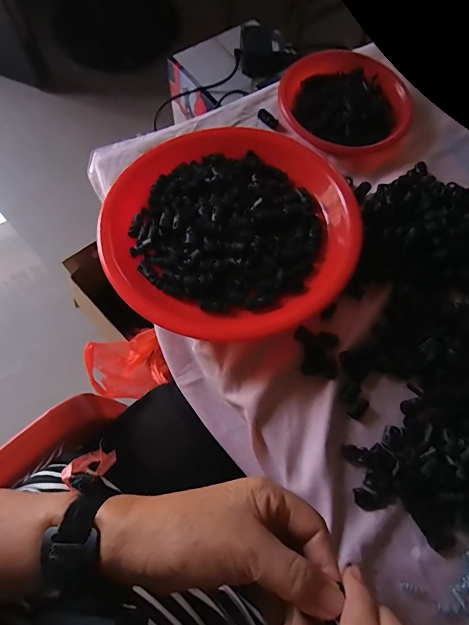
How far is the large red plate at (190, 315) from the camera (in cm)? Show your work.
Endpoints: (97, 234), (361, 234)
Real size ~ 28.0 cm
Apparent size = 361 - 97 = 264 px
Focal length ~ 370 px
Depth = focal length * real size / apparent size = 370 * 28.0 / 264 = 39.2 cm
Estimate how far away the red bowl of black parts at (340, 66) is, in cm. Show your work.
Endpoints: (279, 104), (412, 104)
Real size ~ 16.5 cm
Apparent size = 412 - 279 = 133 px
Depth = focal length * real size / apparent size = 370 * 16.5 / 133 = 45.9 cm
